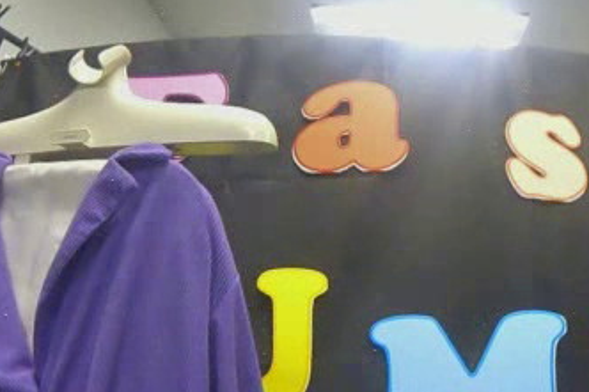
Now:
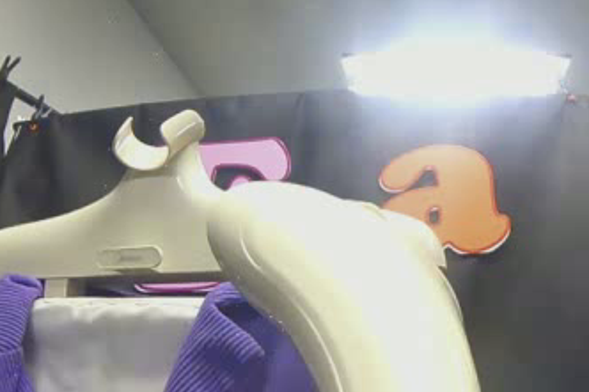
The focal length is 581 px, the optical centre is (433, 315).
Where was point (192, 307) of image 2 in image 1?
[103, 162]
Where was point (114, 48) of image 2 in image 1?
[99, 0]
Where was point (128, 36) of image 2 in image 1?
out of view
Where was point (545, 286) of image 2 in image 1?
[435, 203]
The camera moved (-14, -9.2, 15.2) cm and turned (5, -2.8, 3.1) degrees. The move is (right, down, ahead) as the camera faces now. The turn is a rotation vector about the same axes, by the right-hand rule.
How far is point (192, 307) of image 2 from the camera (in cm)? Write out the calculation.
In image 1: (103, 162)
Lens distortion: too large to triangulate
Estimated depth ≈ 31.9 cm
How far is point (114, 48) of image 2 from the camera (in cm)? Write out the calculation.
In image 1: (99, 0)
Lens distortion: too large to triangulate
Estimated depth ≈ 214.5 cm
